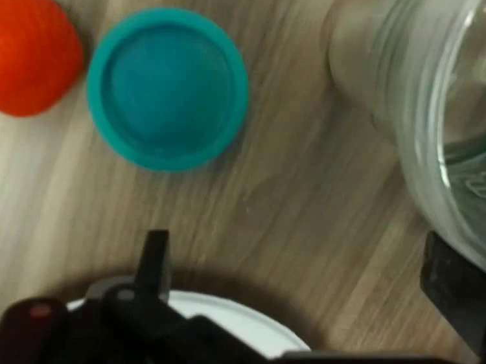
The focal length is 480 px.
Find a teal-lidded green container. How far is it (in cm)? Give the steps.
Position in the image: (167, 89)
Edge pixels: (167, 8), (167, 171)
Apparent size = 171 − 8 = 163 px
Physical size ≈ 5.2 cm
Depth = focal length × physical size / apparent size = 480 × 5.2 / 163 = 15.3 cm
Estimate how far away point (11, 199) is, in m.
0.214
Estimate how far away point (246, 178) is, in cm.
22.1
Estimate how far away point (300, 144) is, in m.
0.218
